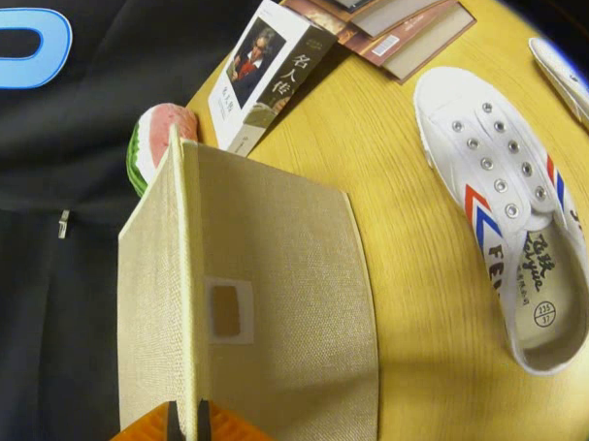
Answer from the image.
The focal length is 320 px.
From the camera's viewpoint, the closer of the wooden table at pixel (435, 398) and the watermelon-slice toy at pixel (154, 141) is the wooden table.
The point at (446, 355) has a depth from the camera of twenty-two centimetres.
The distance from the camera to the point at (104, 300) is eighty-seven centimetres.
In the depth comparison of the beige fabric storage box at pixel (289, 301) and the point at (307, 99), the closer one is the beige fabric storage box at pixel (289, 301).
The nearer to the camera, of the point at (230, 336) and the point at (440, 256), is the point at (230, 336).
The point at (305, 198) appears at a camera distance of twenty-five centimetres.
